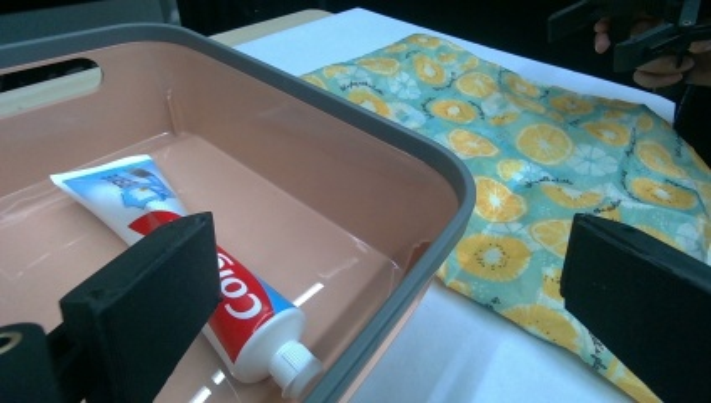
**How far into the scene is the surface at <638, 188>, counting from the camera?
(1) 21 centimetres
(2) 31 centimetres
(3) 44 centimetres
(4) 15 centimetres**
2

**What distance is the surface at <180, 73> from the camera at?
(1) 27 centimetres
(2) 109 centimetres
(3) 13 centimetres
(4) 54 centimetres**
1

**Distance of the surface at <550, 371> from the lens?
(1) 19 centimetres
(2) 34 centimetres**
1

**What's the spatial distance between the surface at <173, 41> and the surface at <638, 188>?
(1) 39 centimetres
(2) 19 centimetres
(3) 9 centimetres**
1

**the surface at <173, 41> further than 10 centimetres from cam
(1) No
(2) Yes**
2

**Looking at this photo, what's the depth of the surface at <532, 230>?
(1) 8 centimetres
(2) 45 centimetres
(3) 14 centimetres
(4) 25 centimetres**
4

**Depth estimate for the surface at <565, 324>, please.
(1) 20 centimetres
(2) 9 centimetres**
1

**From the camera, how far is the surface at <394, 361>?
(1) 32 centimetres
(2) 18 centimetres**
2

